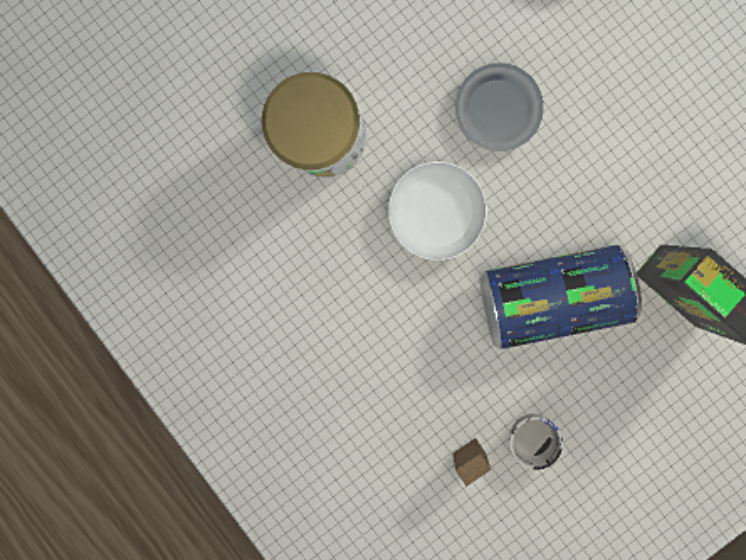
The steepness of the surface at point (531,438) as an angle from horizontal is 0°.
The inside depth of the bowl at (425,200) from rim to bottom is 0.020 metres.
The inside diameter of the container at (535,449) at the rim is 0.040 metres.
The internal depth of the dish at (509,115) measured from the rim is 0.012 metres.
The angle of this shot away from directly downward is 5°.
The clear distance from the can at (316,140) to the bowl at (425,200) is 0.040 metres.
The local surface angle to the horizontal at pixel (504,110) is 0°.
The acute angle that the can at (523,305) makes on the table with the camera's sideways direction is 11°.
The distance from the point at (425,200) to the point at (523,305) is 0.129 metres.
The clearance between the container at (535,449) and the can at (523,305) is 0.062 metres.
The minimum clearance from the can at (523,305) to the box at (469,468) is 0.083 metres.
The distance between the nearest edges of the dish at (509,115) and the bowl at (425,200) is 0.025 metres.
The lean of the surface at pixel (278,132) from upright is 88°.
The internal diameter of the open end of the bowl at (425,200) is 0.081 metres.
